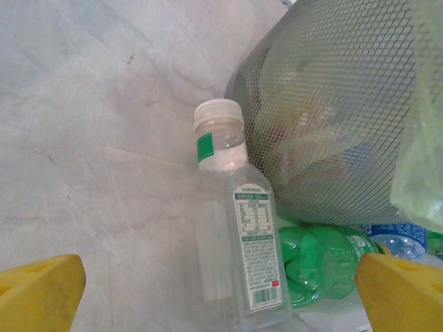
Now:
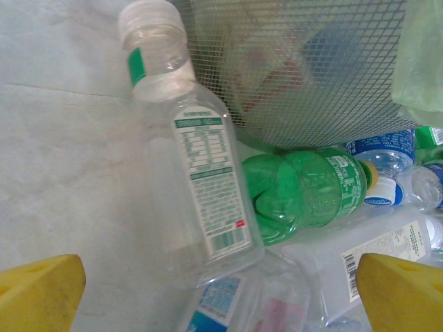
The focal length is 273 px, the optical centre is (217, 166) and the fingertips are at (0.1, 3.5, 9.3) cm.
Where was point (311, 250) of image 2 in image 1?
[329, 320]
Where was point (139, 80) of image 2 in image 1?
[206, 157]
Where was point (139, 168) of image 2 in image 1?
[191, 223]
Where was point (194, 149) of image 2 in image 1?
[247, 217]
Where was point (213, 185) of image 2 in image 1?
[258, 247]
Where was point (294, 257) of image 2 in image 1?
[314, 324]
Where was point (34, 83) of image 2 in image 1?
[127, 147]
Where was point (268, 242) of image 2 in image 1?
[293, 305]
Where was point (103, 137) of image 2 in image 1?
[168, 194]
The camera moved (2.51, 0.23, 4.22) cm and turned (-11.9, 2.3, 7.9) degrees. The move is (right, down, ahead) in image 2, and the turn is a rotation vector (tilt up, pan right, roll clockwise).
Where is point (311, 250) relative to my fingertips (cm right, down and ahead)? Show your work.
In image 1: (329, 320)
Lens distortion: small, but the point shifts too little to triangulate reliably
Depth ≈ 18.1 cm
Right of the camera = (x − centre x) × depth / focal length = (311 − 217) × 18.1 / 273 = 6.2 cm
Down from the camera = (y − centre y) × depth / focal length = (250 − 166) × 18.1 / 273 = 5.6 cm
Offset = (right, down, depth) − fingertips = (6.2, 5.6, 18.1) − (0.1, 3.5, 9.3) = (6.1, 2.1, 8.8) cm
Between the fingers? no
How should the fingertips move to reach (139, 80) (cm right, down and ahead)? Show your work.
In image 1: (206, 157)
Lens distortion: small
Without the rotation = (206, 157) rotated by (11.9, -2.3, -7.9) degrees = (189, 102)
Shift in x = 189 − 139 = 50 px
Pixels from centre = 189 − 217 = -28 px
Depth = (focal length × move right − pixels from centre × move ahead) / shift = (273 × 2.51 − (-28) × 4.22) / 50 = (685.23 − (-118.16)) / 50 = 803.39 / 50 = 16.1 cm
Right of the camera = (x − centre x) × depth / focal length = (139 − 217) × 16.1 / 273 = -4.6 cm
Down from the camera = (y − centre y) × depth / focal length = (80 − 166) × 16.1 / 273 = -5.1 cm
Offset = (right, down, depth) − fingertips = (-4.6, -5.1, 16.1) − (0.1, 3.5, 9.3) = (-4.7, -8.6, 6.8) cm
Between the fingers? no
